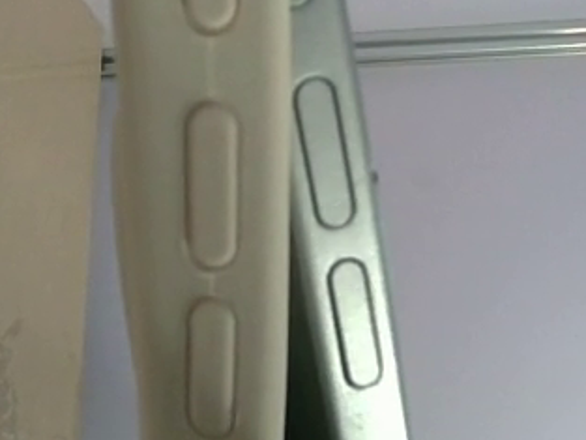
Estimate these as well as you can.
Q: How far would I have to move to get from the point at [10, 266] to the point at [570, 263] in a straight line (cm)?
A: 55.9 cm
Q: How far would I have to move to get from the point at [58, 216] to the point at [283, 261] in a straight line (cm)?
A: 67.2 cm
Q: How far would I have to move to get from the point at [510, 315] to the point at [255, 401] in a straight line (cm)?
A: 76.9 cm
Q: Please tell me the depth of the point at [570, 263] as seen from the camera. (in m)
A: 0.795 m
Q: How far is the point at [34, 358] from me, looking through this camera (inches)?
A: 24.5 in
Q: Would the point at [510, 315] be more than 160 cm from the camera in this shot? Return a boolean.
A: False
